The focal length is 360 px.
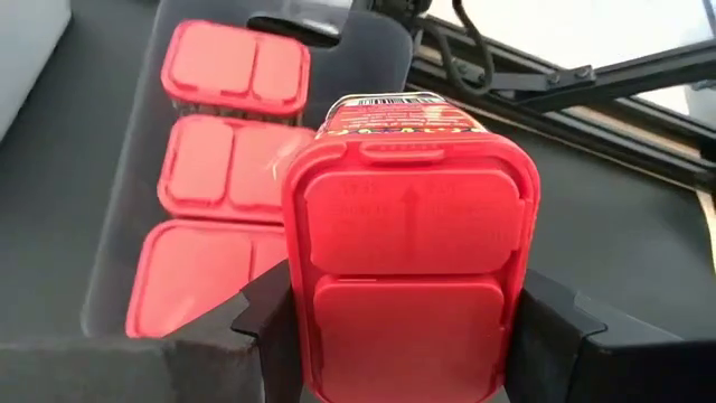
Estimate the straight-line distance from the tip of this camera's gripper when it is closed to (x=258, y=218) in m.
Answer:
0.07

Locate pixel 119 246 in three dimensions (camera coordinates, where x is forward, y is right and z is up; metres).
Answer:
(0.134, -0.090, -0.016)

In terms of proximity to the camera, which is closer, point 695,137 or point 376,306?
point 376,306

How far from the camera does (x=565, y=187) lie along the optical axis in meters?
0.31

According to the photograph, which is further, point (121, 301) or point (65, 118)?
point (65, 118)

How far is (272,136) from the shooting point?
16.3 cm

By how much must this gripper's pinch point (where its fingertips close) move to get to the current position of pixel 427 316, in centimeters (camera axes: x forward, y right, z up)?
(-3.6, 0.3, -0.3)

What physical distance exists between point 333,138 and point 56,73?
0.28 meters

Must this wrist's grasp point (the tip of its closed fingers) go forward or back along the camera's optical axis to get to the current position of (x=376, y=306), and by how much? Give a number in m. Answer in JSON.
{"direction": "back", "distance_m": 0.037}

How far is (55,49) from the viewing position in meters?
0.25

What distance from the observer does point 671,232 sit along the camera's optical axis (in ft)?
1.04

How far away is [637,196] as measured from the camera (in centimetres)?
32.7

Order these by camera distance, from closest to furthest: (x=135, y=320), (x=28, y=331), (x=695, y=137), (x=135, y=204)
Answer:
(x=135, y=320) < (x=135, y=204) < (x=28, y=331) < (x=695, y=137)

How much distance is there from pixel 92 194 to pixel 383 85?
192 mm

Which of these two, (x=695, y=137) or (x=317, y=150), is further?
(x=695, y=137)

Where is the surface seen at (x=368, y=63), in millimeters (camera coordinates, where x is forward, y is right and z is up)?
(233, 5, 91)

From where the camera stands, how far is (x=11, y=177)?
212mm

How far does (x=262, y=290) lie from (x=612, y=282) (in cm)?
30.2

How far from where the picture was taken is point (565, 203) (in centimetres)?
30.4

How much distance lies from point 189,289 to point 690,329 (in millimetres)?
358

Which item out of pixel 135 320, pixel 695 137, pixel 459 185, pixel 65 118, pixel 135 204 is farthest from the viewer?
pixel 695 137

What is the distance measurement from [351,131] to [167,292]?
9.7 centimetres

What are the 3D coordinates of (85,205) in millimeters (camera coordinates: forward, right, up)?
(215, -165, 0)

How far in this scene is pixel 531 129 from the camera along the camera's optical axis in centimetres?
33.0

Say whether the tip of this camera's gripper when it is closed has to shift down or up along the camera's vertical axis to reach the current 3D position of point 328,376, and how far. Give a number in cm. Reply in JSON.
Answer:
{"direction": "down", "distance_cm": 1.9}

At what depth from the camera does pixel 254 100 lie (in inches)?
6.63

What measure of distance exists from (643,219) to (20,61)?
0.47 meters
